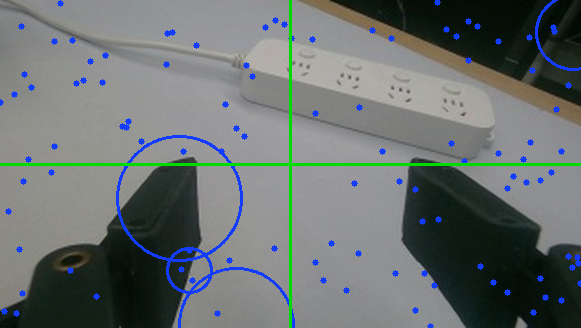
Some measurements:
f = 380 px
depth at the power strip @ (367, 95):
0.293 m.
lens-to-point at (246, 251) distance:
0.208 m.
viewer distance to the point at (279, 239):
0.218 m.
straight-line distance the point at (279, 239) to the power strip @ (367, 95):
0.138 m.
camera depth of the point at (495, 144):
0.329 m.
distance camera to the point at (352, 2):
1.748 m.
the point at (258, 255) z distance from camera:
0.208 m.
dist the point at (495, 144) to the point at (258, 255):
0.235 m.
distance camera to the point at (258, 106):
0.317 m.
